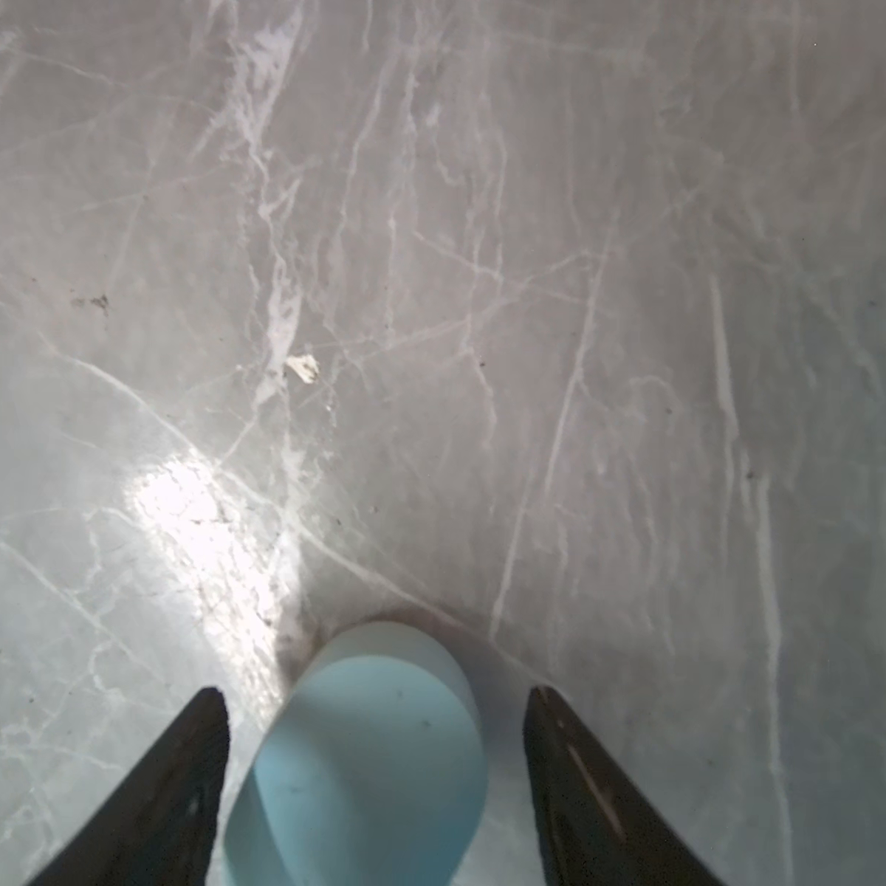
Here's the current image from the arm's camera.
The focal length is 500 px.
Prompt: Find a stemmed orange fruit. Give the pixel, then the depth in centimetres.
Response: I don't see any stemmed orange fruit in this image.

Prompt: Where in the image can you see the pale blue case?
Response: (367, 766)

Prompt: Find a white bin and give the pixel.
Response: I don't see the white bin anywhere in the frame.

